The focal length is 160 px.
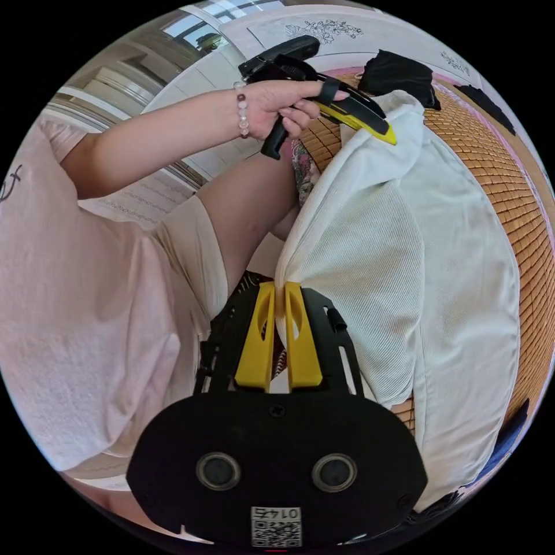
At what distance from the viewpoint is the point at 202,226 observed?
0.239 meters

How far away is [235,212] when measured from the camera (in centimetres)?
24.8

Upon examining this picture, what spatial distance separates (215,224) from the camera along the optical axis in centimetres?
24.1

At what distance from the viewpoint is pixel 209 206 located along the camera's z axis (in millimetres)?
240

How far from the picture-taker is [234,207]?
246 millimetres
